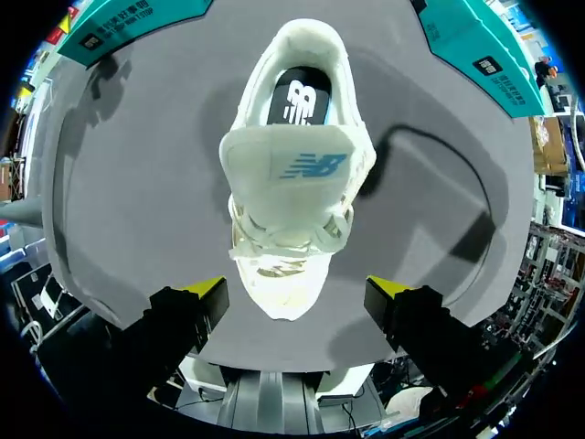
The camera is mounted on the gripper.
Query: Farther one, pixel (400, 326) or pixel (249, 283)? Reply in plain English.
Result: Of pixel (400, 326) and pixel (249, 283), the camera is farther from pixel (249, 283).
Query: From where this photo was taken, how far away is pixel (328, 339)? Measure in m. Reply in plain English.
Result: In camera coordinates, pixel (328, 339) has a depth of 0.258 m.
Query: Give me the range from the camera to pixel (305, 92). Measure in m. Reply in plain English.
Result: From where the picture was taken, pixel (305, 92) is about 0.166 m away.
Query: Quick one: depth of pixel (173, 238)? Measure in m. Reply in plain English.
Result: Pixel (173, 238) appears at a camera distance of 0.220 m.
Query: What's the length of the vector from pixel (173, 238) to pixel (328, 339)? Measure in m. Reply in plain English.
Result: The estimated distance from pixel (328, 339) to pixel (173, 238) is 0.278 m.
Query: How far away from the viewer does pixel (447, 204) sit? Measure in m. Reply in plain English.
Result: From the viewpoint of this photo, pixel (447, 204) is 0.238 m away.
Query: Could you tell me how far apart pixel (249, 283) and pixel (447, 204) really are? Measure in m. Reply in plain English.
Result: Measured point to point, pixel (249, 283) and pixel (447, 204) are 0.301 m apart.
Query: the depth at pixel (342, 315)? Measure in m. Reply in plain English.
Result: The distance between the lens and pixel (342, 315) is 0.251 m.
